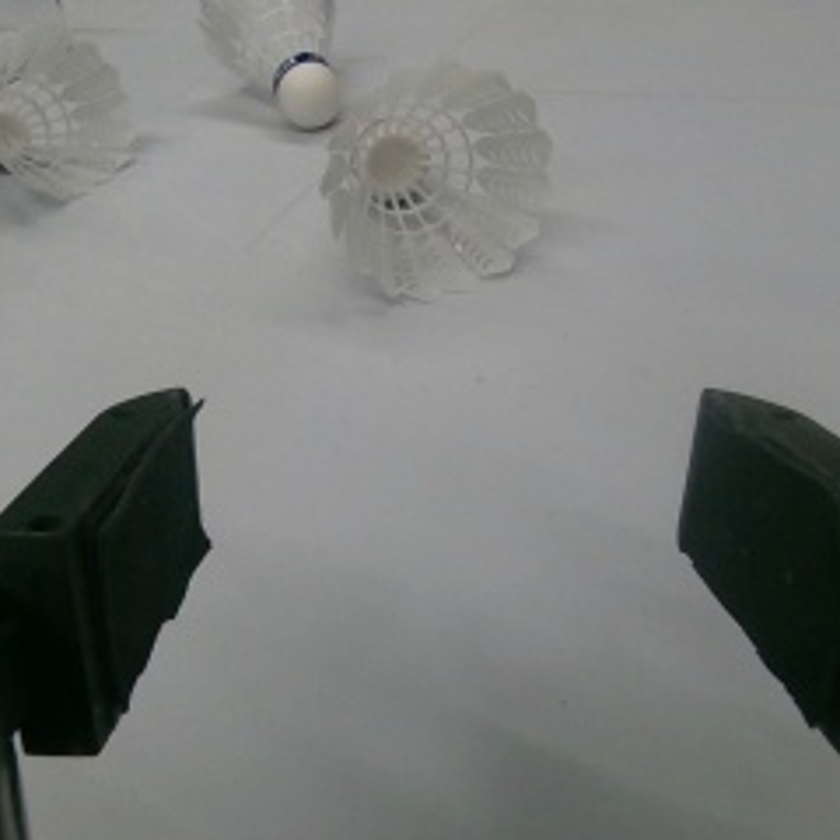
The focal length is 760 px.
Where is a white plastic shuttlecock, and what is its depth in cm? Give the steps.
Position in the image: (435, 183)
Opposite edges: (331, 211), (552, 144)
Apparent size = √((552 - 331)² + (211 - 144)²) = 231 px
Actual size ≈ 6.4 cm
Depth = focal length · actual size / apparent size = 760 · 6.4 / 231 = 21.1 cm
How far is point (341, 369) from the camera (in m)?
0.203
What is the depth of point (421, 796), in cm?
12.2
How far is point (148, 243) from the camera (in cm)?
27.0
